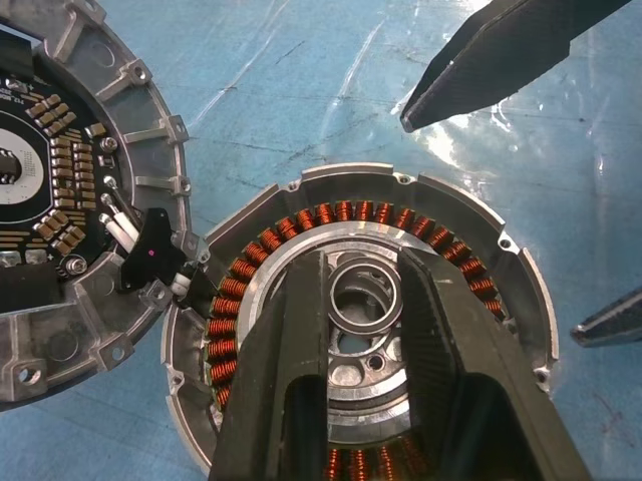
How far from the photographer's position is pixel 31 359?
0.243ft

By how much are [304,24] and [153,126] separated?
154 mm

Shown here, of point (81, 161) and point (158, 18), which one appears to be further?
point (158, 18)

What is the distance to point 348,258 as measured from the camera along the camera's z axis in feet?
0.371

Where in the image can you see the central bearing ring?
[361,297]

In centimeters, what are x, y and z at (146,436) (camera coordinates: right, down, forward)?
(-5.3, 6.0, 11.8)

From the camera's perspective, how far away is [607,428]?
0.106 metres

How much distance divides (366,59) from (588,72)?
102 millimetres

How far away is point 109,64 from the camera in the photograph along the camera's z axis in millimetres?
100

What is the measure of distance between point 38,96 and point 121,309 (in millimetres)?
51

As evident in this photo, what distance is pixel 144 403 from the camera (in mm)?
124

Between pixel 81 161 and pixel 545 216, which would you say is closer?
pixel 81 161

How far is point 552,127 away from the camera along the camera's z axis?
0.163 metres

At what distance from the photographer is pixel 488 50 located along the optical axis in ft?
0.336

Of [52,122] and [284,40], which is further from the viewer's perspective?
[284,40]

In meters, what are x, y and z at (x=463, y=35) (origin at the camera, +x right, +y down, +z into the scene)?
(0.037, -0.053, 0.102)

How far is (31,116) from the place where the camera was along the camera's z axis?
8.5 cm

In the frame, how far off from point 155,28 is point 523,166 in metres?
0.231
